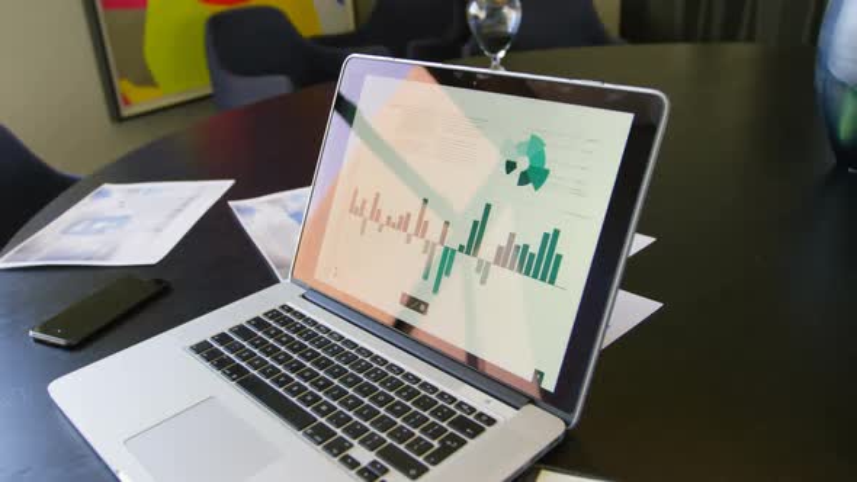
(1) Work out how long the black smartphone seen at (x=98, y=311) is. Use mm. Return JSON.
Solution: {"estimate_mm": 132}
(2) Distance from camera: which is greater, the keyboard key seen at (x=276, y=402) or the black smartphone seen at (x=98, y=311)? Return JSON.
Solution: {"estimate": "black smartphone"}
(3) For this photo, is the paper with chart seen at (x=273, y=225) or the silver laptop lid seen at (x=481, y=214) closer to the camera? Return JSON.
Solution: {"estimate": "silver laptop lid"}
